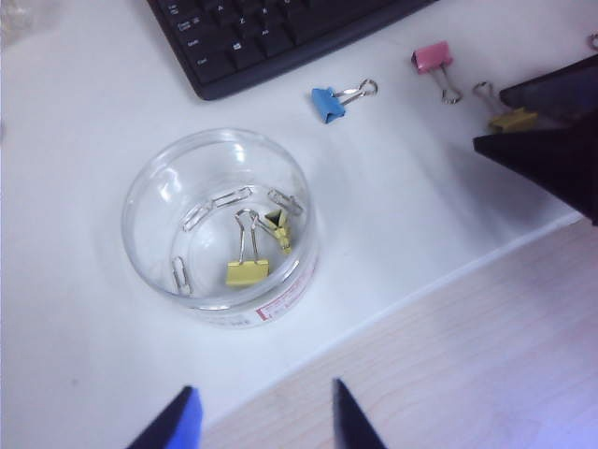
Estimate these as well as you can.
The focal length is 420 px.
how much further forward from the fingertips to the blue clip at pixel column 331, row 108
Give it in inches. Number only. 9.6
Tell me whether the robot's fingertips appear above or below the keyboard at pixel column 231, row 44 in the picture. Below.
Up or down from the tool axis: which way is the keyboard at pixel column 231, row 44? up
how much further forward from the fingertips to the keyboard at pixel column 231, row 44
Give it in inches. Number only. 10.9
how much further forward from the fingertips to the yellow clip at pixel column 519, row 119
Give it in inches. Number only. 8.9
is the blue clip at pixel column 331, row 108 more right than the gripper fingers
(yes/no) Yes.
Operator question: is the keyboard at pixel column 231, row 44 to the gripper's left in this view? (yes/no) Yes.
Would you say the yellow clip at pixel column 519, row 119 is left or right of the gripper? right
